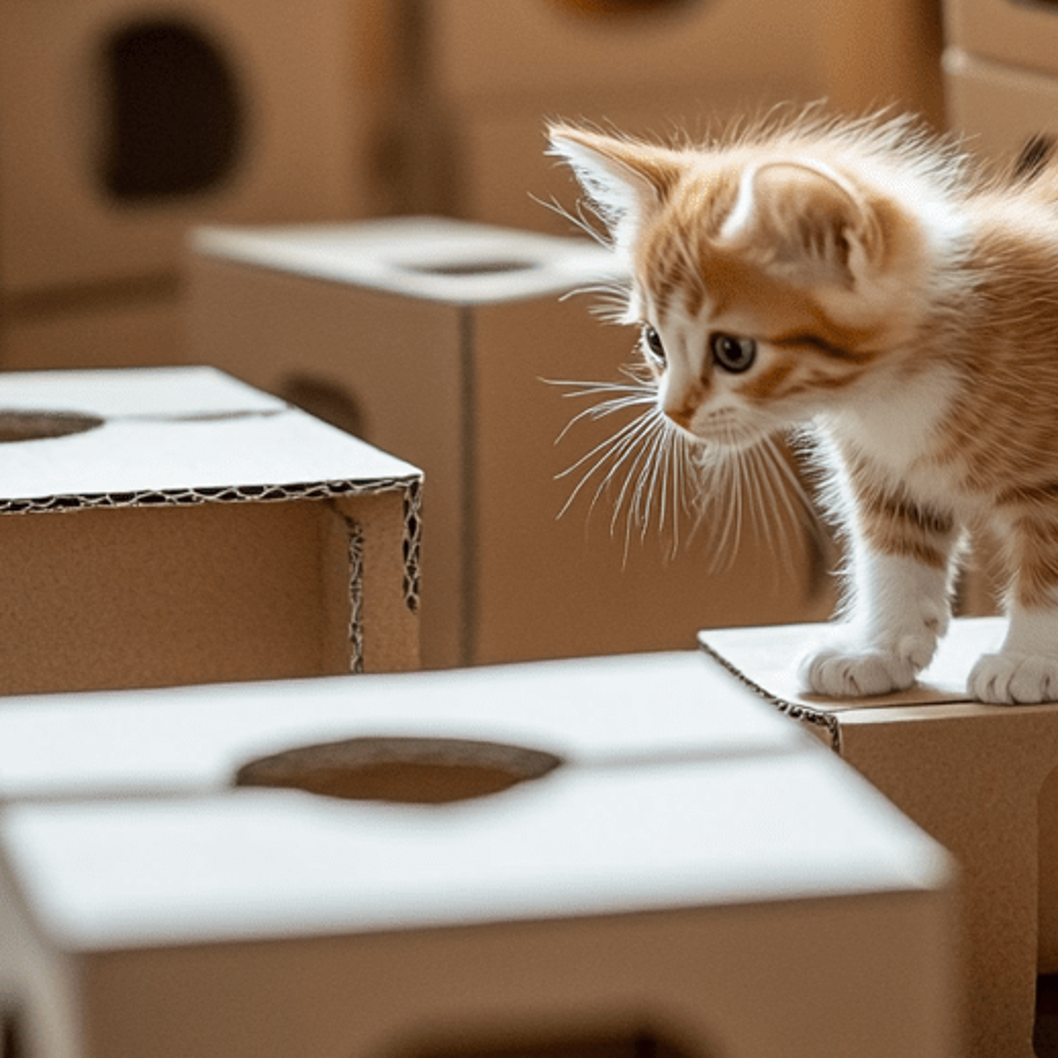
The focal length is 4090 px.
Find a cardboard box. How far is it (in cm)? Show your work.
Pixel: (495, 434)
Edge pixels: (201, 231), (813, 617)
Size in pixels = sqrt((813 - 201)**2 + (617 - 231)**2) = 724 px
Real size ~ 26.3 cm
Distance from the camera = focal length * real size / size in pixels = 4090 * 26.3 / 724 = 148.6 cm
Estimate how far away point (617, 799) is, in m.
0.942
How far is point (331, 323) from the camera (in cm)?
151.9
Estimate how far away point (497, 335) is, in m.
1.449
